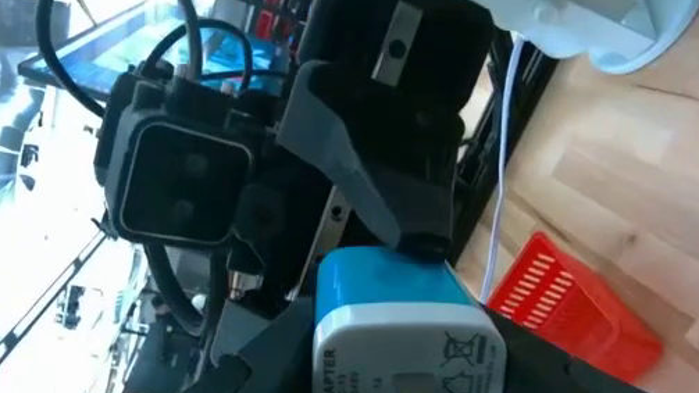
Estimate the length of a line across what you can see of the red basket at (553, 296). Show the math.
True size ≈ 11.7 cm
Edge pixels: (511, 267), (654, 362)
Apparent size = √((654 − 511)² + (362 − 267)²) = 172 px
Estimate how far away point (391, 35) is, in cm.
15.2
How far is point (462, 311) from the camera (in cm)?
7.5
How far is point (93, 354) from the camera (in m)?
3.99
